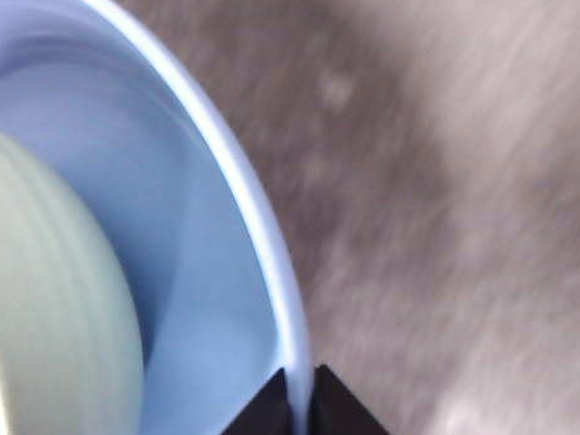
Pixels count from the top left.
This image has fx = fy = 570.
How far is the plate near (202, 263) away from the spot at pixel (406, 129)? Use inches. Number only.
2.3

How far is the spot at pixel (104, 60) away from the spot at pixel (260, 363)? Use inches. Number only.
3.1

How far is the spot at pixel (85, 97) away from the spot at pixel (130, 19)? Use inches. Number only.
1.8

How far is the spot at pixel (392, 218) away from the spot at pixel (449, 247)? Use inches. Number only.
0.6

Which has the larger distance to the camera, the spot at pixel (130, 19) or the spot at pixel (392, 218)?
spot at pixel (392, 218)

